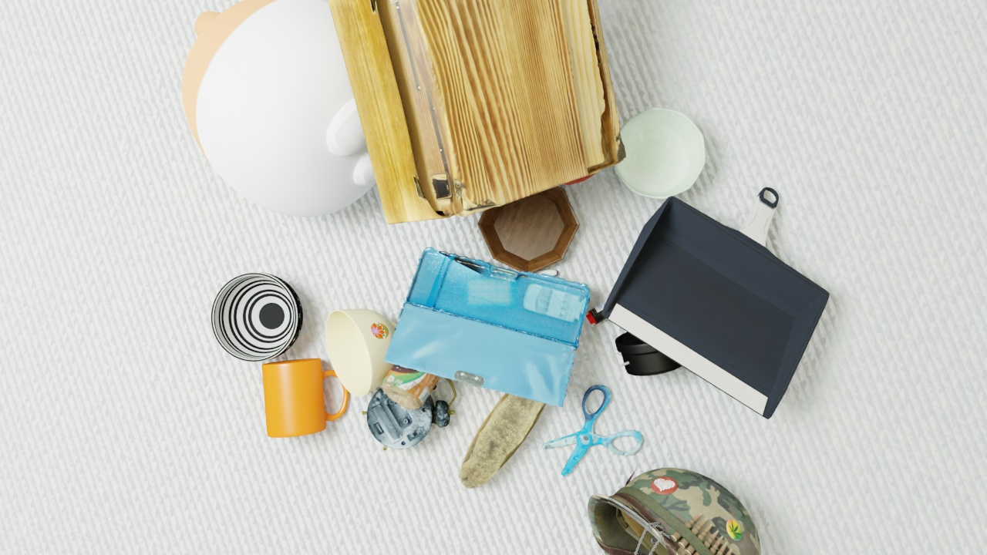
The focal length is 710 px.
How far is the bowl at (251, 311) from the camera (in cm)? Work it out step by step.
Edges: (210, 317), (302, 317)
True span ≈ 12.6 cm
Span in pixels = 302 − 210 = 92 px
Distance from the camera = focal length × true span / span in pixels = 710 × 12.6 / 92 = 97.2 cm
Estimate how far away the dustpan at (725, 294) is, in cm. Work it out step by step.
Edges: (633, 246), (806, 348)
True span ≈ 25.0 cm
Span in pixels = √((806 − 633)² + (348 − 246)²) = 201 px
Distance from the camera = focal length × true span / span in pixels = 710 × 25.0 / 201 = 88.3 cm
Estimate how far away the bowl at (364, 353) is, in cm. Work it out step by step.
Edges: (359, 309), (359, 397)
True span ≈ 11.7 cm
Span in pixels = 397 − 309 = 88 px
Distance from the camera = focal length × true span / span in pixels = 710 × 11.7 / 88 = 94.4 cm
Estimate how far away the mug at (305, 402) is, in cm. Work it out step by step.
Edges: (264, 398), (350, 398)
True span ≈ 11.7 cm
Span in pixels = 350 − 264 = 86 px
Distance from the camera = focal length × true span / span in pixels = 710 × 11.7 / 86 = 96.6 cm
